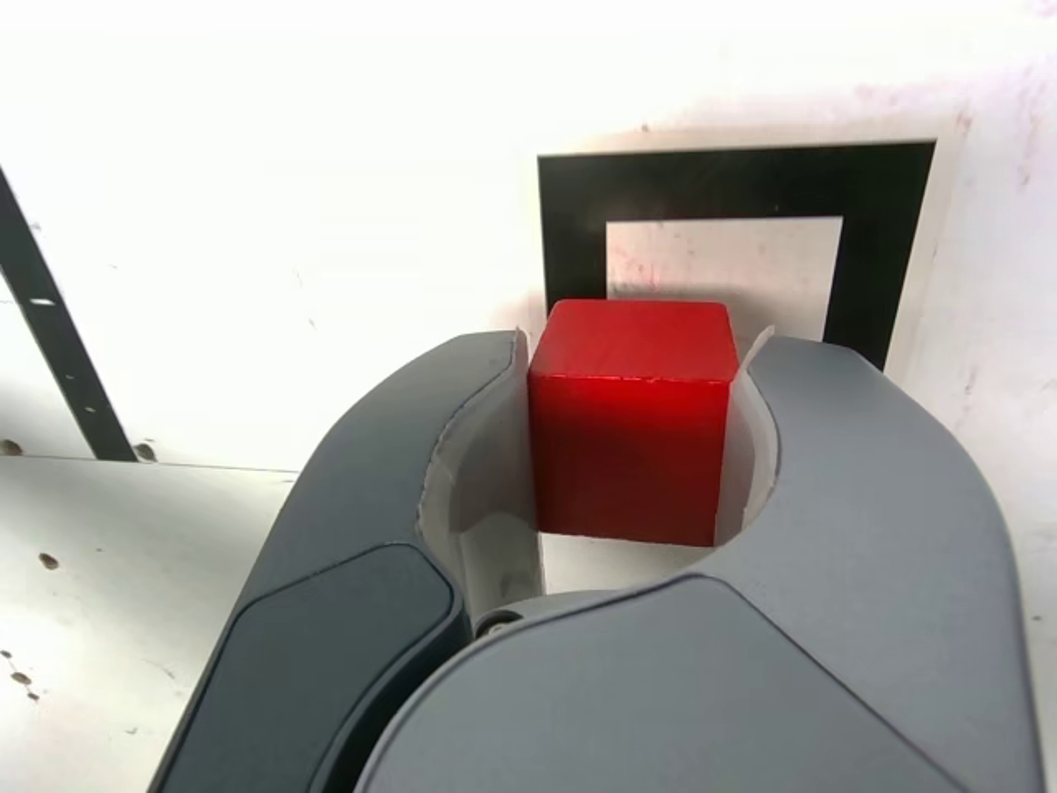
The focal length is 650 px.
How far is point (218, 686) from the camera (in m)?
0.06
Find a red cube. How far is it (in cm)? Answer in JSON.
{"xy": [630, 375], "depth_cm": 11.5}
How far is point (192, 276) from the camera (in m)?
0.21
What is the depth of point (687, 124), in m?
0.16
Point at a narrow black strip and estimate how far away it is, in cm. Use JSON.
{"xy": [23, 268], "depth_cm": 21.9}
